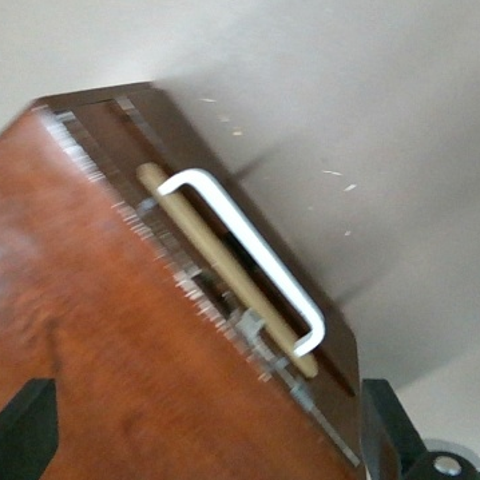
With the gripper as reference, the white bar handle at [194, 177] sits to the left.
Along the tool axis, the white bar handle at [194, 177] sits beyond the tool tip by 210 mm.
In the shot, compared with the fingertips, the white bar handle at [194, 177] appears higher.
